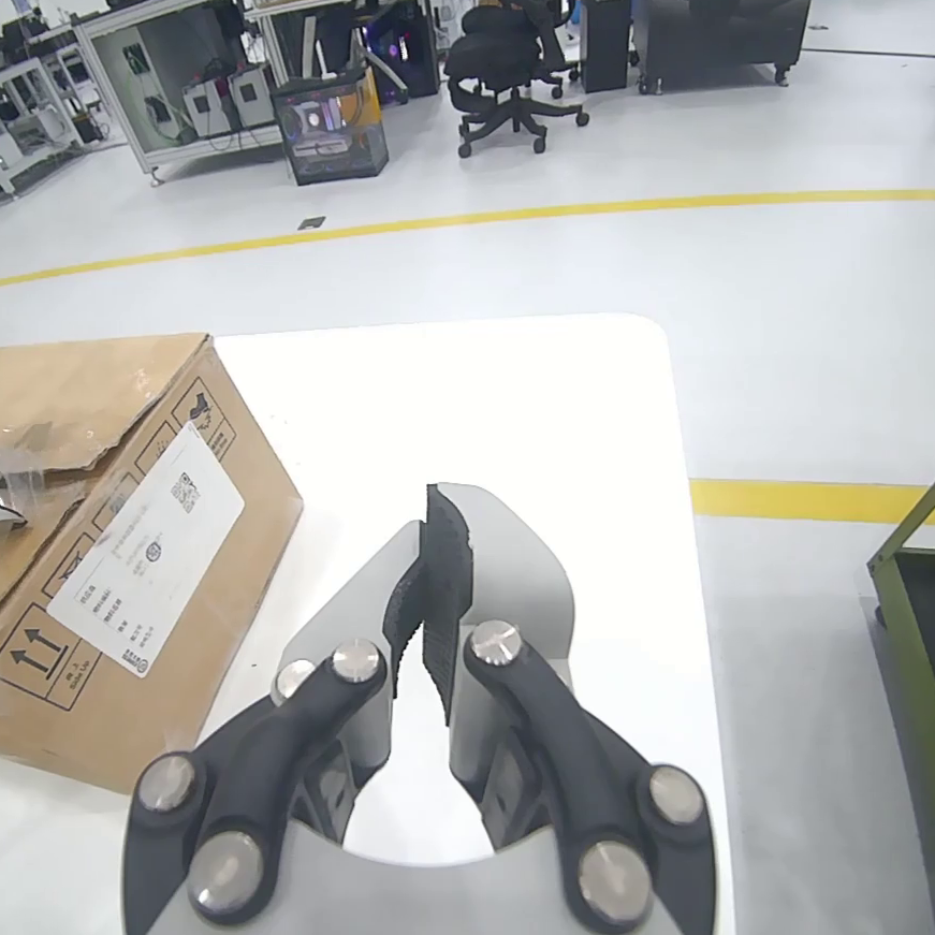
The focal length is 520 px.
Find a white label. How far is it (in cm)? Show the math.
Pixel: (125, 597)
Edge pixels: (93, 644), (219, 464)
Apparent size = √((219 - 93)² + (644 - 464)²) = 220 px
Physical size ≈ 12.6 cm
Depth = focal length · physical size / apparent size = 520 · 12.6 / 220 = 29.8 cm
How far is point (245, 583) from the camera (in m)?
0.367
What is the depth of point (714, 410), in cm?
122.2
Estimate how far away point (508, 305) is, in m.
1.647
